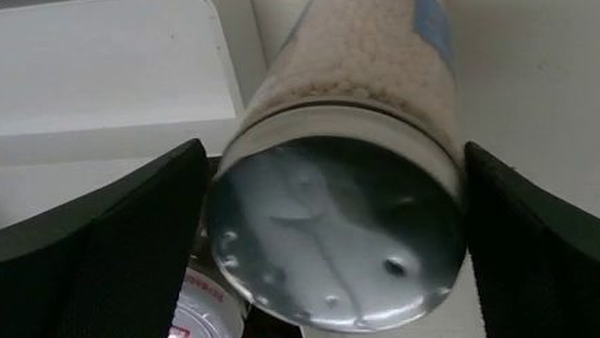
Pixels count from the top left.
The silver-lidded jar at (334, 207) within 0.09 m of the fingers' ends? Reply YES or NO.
YES.
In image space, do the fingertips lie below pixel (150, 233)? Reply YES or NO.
NO.
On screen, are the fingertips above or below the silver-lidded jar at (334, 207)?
Above.
